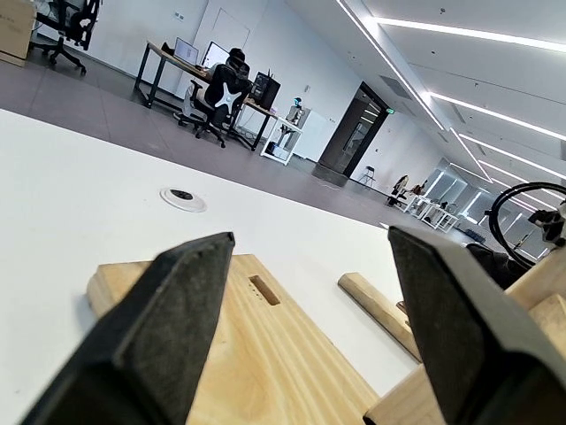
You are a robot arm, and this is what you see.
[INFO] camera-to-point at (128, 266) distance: 0.19 m
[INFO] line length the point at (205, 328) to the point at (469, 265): 0.07 m
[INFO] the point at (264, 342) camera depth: 0.19 m
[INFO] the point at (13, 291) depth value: 0.16 m
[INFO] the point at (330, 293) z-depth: 0.38 m
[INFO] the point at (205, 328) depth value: 0.08 m
